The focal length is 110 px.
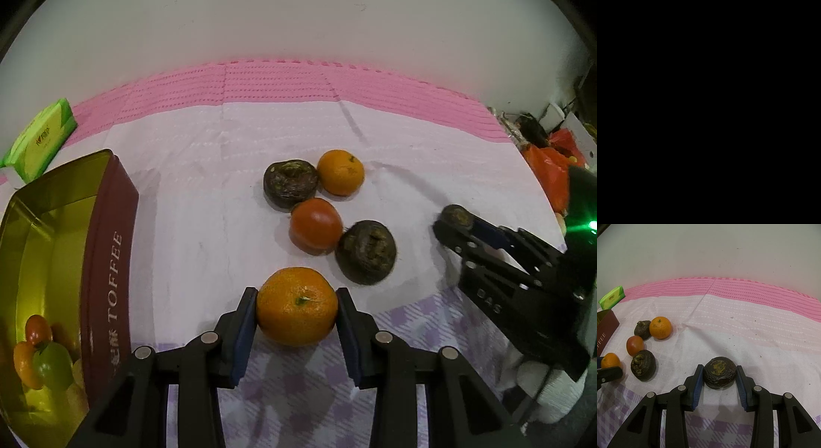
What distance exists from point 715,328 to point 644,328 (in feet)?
0.40

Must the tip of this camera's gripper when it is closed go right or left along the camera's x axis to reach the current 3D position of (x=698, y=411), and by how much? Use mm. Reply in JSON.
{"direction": "left", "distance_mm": 26}

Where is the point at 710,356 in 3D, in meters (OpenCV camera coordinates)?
(0.002, 0.027, 0.137)

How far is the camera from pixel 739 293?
261 mm

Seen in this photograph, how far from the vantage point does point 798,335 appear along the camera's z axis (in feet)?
0.51

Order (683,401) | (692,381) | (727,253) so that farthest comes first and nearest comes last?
(727,253)
(692,381)
(683,401)

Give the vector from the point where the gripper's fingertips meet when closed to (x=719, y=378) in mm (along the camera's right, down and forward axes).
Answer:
(-3, -2, -31)

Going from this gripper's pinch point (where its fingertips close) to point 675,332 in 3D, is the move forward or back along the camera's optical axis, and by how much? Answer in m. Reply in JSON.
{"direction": "forward", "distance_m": 0.043}

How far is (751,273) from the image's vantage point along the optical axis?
303 millimetres

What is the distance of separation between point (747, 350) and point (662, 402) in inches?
4.84

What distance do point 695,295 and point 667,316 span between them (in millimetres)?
99

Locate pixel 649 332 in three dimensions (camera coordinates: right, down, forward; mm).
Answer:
(-97, -7, 156)

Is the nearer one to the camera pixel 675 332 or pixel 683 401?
pixel 683 401

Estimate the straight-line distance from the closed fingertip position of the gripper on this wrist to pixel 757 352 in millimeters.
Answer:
59

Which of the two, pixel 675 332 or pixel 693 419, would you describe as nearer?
pixel 693 419

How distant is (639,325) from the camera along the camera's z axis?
6.31 inches

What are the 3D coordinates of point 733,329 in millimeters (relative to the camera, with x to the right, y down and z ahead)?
(40, -11, 169)

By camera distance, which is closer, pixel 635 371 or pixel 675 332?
pixel 635 371

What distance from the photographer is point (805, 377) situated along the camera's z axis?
0.10m

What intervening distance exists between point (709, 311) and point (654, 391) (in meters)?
0.17

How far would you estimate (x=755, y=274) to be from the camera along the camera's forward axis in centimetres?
30.1

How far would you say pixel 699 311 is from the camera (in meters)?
0.20

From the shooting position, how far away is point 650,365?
0.11 meters

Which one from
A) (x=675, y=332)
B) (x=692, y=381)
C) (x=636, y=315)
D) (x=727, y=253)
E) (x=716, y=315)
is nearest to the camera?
(x=692, y=381)

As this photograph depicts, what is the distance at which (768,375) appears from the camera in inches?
4.46

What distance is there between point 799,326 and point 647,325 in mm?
305
